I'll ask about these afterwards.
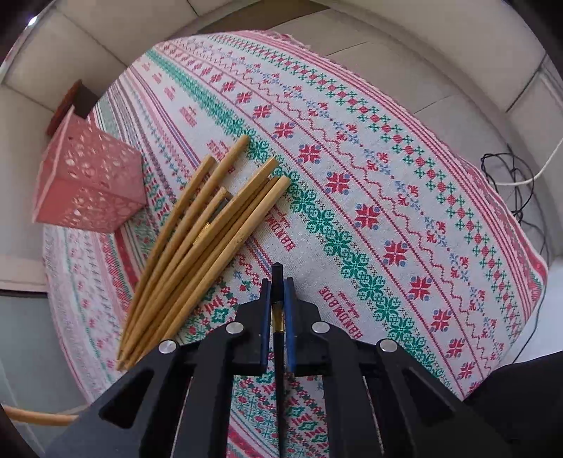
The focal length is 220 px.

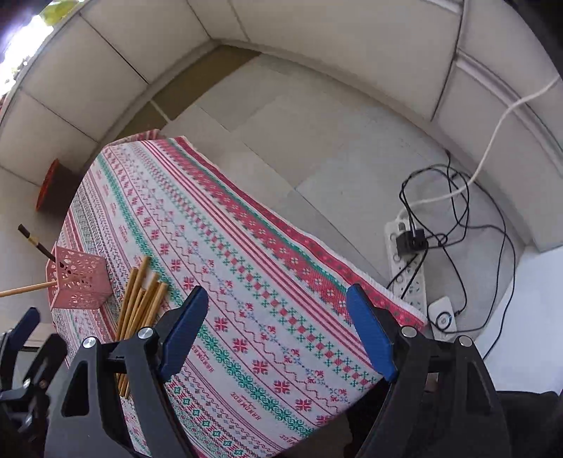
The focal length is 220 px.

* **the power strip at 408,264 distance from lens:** 35.9 cm.
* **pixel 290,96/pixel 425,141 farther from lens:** Pixel 290,96.
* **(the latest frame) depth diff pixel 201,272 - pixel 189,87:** -54.8 cm.
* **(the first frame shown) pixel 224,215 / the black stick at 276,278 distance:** 5.3 cm.
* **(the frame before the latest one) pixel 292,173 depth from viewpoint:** 14.1 cm.
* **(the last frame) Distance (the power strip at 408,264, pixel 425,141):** 33.7 cm.
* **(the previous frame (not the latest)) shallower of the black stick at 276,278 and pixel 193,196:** The black stick at 276,278.
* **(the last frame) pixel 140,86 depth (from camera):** 73.8 cm.
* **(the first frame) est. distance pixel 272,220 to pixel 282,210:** 0.9 cm.
